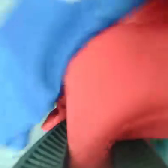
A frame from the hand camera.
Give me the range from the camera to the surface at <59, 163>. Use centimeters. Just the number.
9.0
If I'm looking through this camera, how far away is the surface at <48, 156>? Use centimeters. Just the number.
9.3
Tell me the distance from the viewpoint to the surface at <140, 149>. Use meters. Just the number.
0.096
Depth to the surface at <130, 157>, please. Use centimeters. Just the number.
9.0
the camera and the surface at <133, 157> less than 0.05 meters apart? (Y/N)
N.
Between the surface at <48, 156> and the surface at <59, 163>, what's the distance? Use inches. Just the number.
0.3
